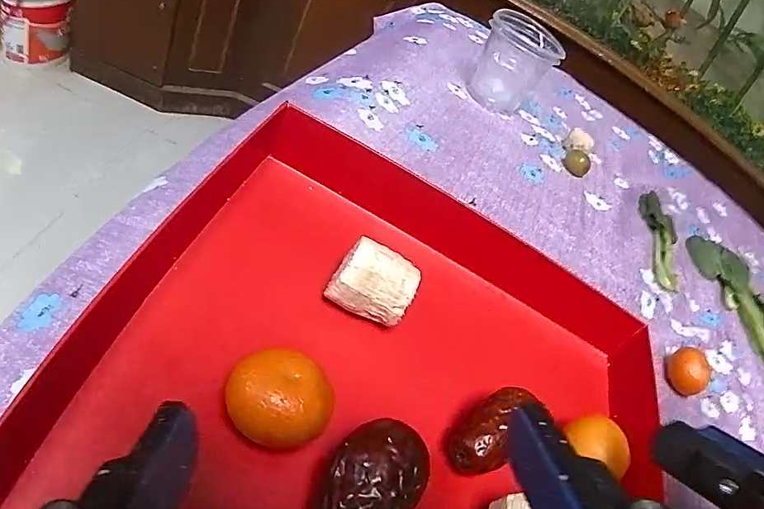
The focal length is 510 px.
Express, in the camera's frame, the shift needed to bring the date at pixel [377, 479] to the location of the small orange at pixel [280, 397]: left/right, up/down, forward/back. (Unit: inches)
1.1 inches left, then 1.0 inches up, then 0.2 inches forward.
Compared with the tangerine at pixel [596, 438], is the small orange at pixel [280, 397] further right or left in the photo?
Left.
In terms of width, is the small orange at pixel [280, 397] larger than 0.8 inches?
Yes.
